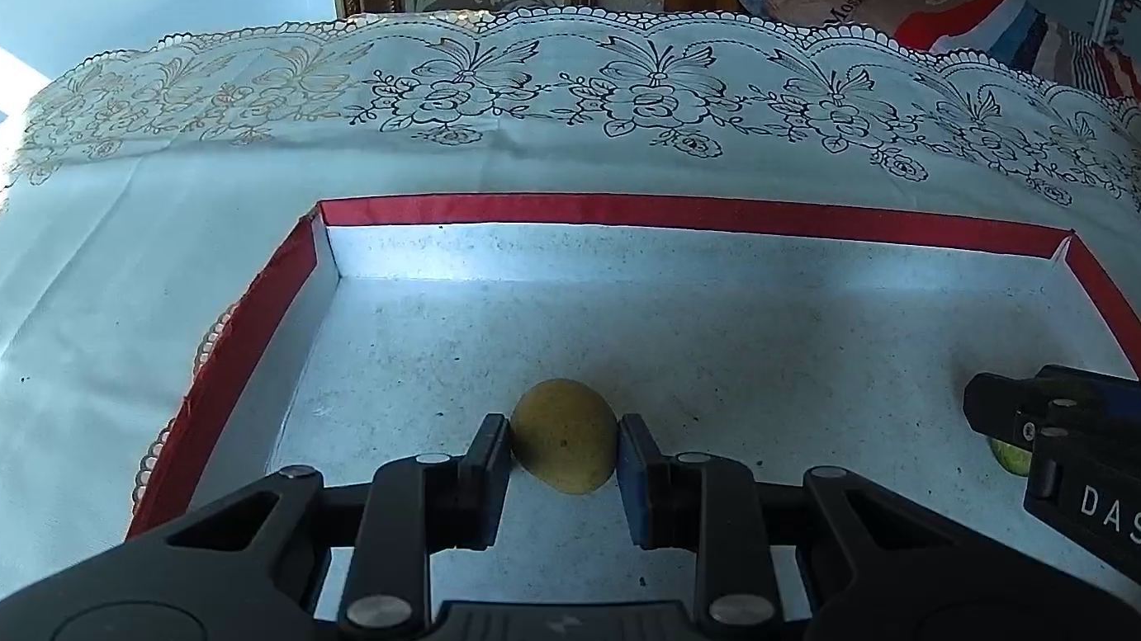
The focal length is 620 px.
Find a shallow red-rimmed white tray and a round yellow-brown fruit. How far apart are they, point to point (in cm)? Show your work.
Shallow red-rimmed white tray: at (677, 214), depth ≈ 21.3 cm
Round yellow-brown fruit: at (565, 435), depth ≈ 14.5 cm
Offset across the image ≈ 7.2 cm
Depth offset = 21.3 - 14.5 = 6.8 cm
Straight-line distance = sqrt(offset across the image^2 + depth offset^2) = sqrt(7.2^2 + 6.8^2) = 9.9 cm
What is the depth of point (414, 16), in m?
0.444
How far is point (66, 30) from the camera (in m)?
0.497
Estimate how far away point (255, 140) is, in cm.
31.3
